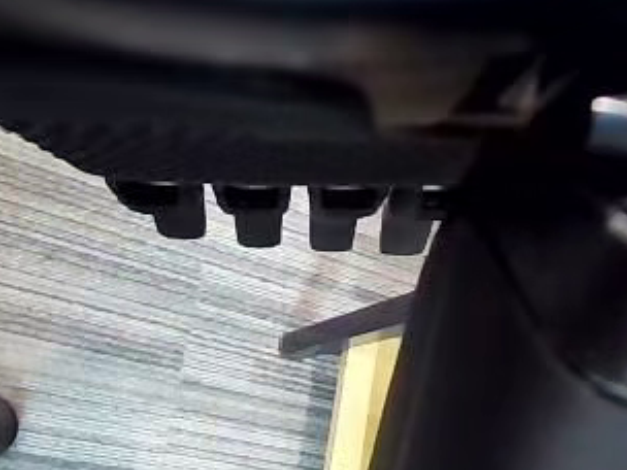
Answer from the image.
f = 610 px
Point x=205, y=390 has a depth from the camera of 22.9 inches.
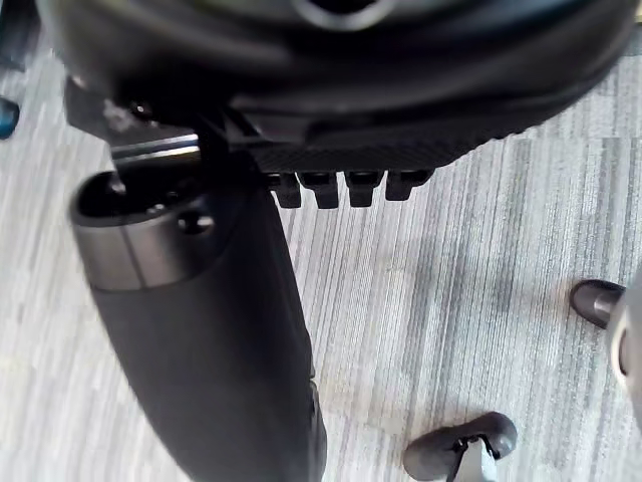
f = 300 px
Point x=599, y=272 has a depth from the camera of 18.4 inches.
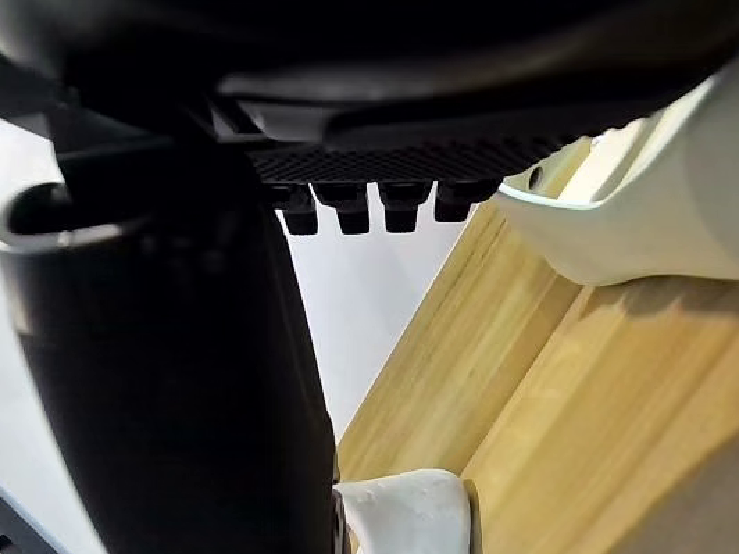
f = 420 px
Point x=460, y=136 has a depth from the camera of 2.5 inches.
